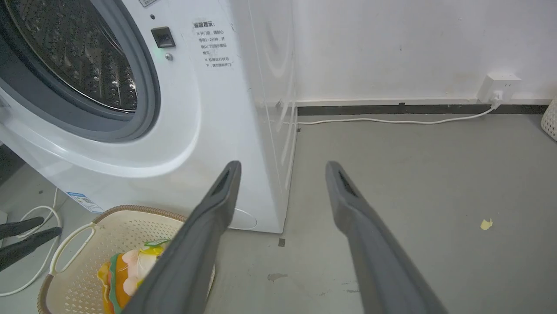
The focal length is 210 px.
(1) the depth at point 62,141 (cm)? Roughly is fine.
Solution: 43 cm
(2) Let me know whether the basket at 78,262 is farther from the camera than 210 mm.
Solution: yes
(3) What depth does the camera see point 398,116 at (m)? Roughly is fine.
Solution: 0.81 m
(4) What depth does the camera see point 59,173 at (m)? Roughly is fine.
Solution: 0.50 m
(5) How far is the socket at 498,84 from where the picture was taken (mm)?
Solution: 665 mm
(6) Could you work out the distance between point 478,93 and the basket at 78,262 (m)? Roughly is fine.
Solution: 1.27 m
